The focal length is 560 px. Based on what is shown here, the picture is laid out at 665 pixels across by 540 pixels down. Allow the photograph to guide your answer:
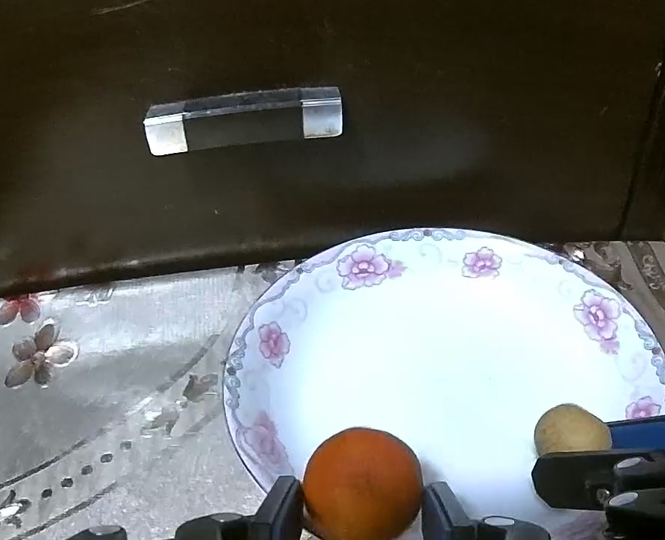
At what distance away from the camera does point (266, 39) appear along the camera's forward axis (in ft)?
0.785

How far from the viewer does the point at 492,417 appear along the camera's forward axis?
0.718ft

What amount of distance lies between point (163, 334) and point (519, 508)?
187 millimetres

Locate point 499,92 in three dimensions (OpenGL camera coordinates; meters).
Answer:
(0.083, 0.093, -0.265)

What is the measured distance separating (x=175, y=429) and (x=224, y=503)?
0.144 feet

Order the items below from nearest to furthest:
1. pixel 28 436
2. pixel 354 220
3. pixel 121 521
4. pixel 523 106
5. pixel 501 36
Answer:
pixel 121 521
pixel 28 436
pixel 501 36
pixel 523 106
pixel 354 220

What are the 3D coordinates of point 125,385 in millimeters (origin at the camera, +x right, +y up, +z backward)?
(-99, -52, -246)

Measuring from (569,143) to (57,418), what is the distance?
0.300 meters

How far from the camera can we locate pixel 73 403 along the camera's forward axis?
23.8 centimetres

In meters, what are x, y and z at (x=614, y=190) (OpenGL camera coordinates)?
(0.169, 0.054, -0.305)

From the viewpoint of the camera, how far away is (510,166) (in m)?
0.291

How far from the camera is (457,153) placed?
0.284m

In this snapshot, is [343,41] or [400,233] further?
[400,233]

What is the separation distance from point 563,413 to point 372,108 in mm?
168

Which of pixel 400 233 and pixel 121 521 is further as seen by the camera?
pixel 400 233

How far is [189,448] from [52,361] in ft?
0.322

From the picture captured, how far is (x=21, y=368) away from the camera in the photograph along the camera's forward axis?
25.5 cm

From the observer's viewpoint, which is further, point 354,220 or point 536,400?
point 354,220

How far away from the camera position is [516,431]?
21.2cm

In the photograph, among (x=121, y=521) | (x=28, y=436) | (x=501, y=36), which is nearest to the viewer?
(x=121, y=521)

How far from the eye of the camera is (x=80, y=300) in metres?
0.289

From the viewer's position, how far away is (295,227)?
0.989 feet

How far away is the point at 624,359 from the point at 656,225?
0.493 ft
